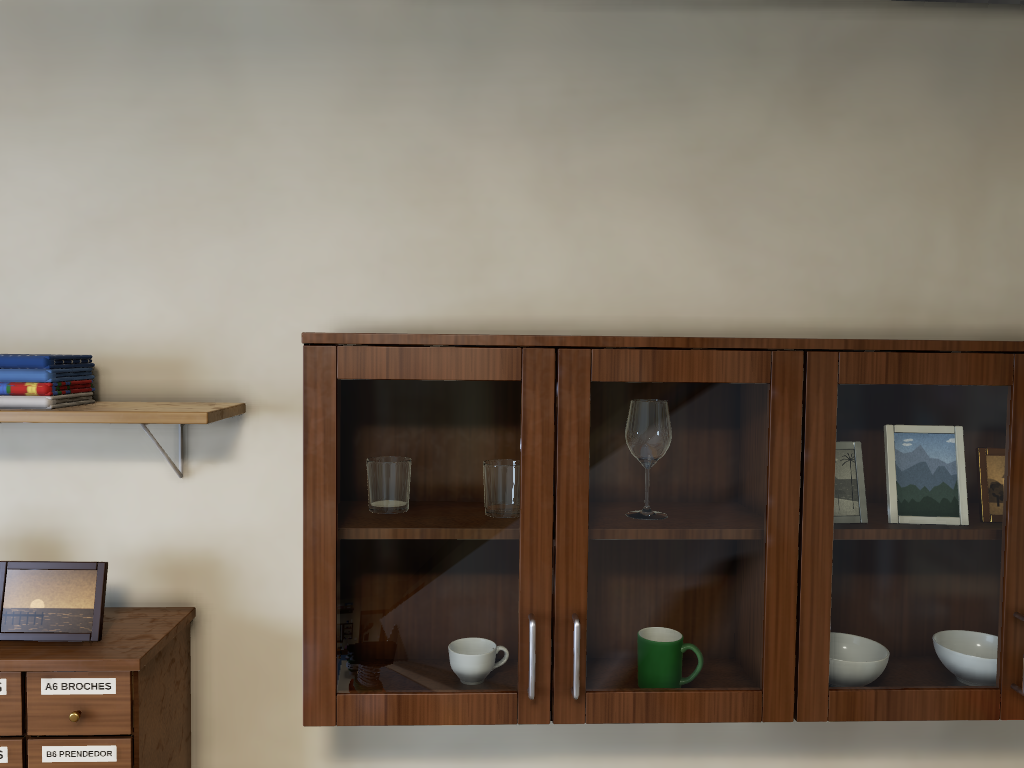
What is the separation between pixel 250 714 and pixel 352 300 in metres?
0.818

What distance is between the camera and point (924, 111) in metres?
1.569

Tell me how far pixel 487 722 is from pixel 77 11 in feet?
4.762

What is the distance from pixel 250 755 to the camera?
156.9 cm

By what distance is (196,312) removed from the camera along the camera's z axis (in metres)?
1.525

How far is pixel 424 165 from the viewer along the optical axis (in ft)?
5.025

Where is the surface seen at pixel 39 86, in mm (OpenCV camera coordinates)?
(-866, -545, 1494)

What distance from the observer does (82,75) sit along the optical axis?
1497 mm

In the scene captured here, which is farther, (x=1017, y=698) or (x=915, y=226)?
(x=915, y=226)

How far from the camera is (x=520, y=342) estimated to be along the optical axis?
1.285 m

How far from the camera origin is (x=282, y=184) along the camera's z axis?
1.522 metres

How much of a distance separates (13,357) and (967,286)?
172.5 cm

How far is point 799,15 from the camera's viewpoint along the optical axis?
155.0cm

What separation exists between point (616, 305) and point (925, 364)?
54.1 cm

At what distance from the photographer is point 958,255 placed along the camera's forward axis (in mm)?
1585

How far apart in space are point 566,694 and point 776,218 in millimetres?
954

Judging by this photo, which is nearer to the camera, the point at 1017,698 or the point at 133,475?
the point at 1017,698

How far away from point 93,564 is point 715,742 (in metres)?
1.202

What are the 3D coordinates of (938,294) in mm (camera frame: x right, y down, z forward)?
(830, -174, 1587)

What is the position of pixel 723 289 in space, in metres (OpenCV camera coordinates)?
(0.407, -0.182, 1.568)
